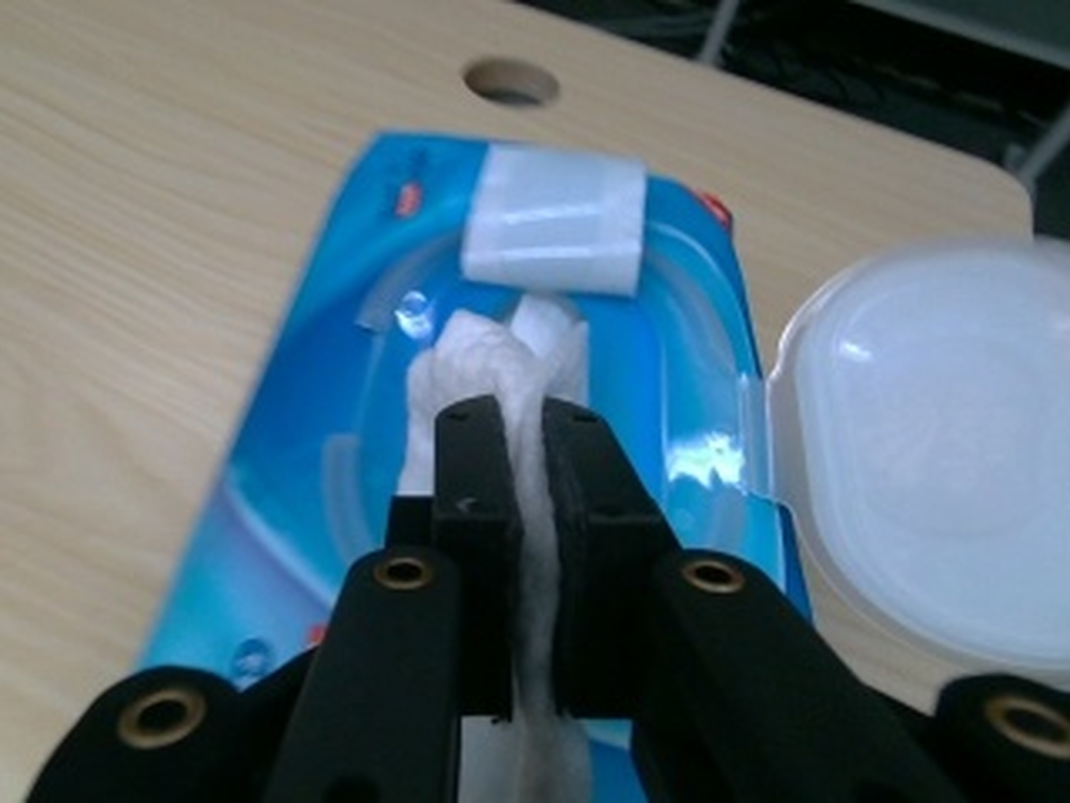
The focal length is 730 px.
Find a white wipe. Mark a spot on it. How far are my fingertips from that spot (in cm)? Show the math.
Where the fingertips would meet: pixel (498, 444), depth ~ 11.2 cm
White wipe: pixel (556, 202), depth ~ 16.8 cm
Ahead = object depth - fingertip depth = 16.8 - 11.2 = 5.6 cm
Right of the fingertips ~ 1.8 cm
Down from the fingertips ~ -5.2 cm
Distance = sqrt(ahead**2 + right**2 + down**2) = sqrt(5.6**2 + 1.8**2 + (-5.2)**2) = 7.9 cm
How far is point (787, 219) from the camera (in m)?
0.315
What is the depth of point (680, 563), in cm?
7.1
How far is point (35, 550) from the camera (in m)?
0.190
